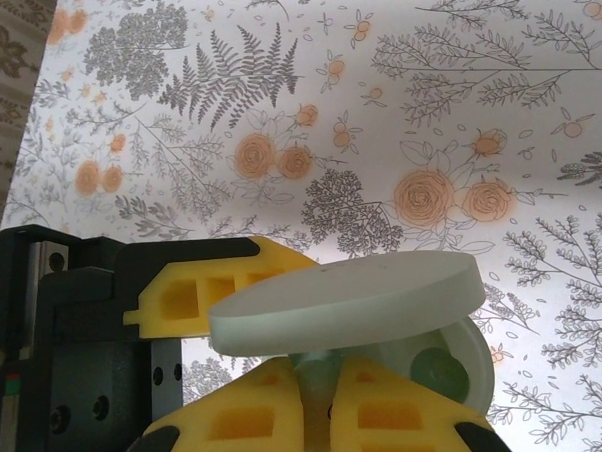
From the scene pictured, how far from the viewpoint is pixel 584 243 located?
8.81 inches

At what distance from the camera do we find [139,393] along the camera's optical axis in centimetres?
13.3

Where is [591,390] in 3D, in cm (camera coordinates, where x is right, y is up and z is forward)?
(16.5, -9.3, 21.3)

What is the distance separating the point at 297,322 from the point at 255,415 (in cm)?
2.0

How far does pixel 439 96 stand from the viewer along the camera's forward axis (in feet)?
0.897

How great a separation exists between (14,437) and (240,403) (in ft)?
0.234

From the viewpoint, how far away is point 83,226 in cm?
42.6

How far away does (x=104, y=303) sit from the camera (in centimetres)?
10.3

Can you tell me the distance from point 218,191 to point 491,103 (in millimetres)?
227

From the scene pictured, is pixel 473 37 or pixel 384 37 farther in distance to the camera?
pixel 384 37

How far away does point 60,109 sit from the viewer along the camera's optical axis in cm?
47.2

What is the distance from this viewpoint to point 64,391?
10.2 cm

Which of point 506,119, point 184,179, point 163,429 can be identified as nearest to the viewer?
point 163,429

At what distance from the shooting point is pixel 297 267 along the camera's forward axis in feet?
0.369

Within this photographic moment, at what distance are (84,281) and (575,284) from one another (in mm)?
250

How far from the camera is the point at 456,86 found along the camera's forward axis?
10.59 inches

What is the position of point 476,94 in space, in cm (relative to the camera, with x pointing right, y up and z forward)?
(12.0, 9.0, 26.2)

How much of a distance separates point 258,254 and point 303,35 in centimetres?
27.7

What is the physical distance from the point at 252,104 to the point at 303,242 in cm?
13.4

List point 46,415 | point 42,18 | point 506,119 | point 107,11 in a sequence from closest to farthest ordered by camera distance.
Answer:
point 46,415
point 506,119
point 107,11
point 42,18

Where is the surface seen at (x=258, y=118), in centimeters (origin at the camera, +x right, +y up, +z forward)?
(-3.7, 9.3, 34.0)

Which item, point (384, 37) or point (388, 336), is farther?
point (384, 37)

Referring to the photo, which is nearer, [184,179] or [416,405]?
[416,405]
